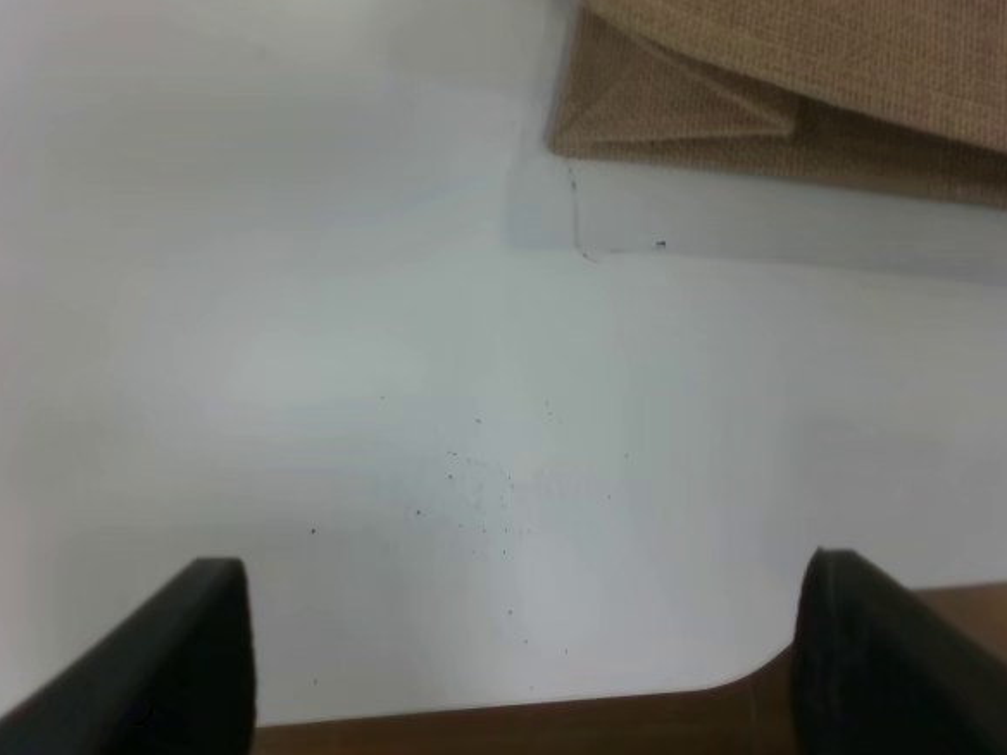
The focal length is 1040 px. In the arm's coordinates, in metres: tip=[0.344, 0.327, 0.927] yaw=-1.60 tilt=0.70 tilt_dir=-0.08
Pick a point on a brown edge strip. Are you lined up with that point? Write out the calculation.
Brown edge strip: pixel (504, 738)
Going straight down, the gripper lands at: (475, 672)
Error right in the picture ≈ 0.009 m
Error up in the picture ≈ -0.019 m
Picture right, in the arm's axes = (cos(yaw), sin(yaw)) = (cos(-1.60), sin(-1.60)) = (-0.029, -1.000)
Picture up, in the arm's axes = (-sin(yaw), cos(yaw)) = (1.000, -0.029)
Move = error right × picture right + error up × picture up = 0.009 × (-0.029, -1.000) + (-0.019) × (1.000, -0.029) = (-0.019, -0.008) m
Goal = tip + move = (0.344, 0.327) + (-0.019, -0.008) = (0.325, 0.319) m
Distance to move = √((-0.019)² + (-0.008)²) = 0.021 m
Lined up (within 0.02 m)? 0.021 ≥ 0.02, so no
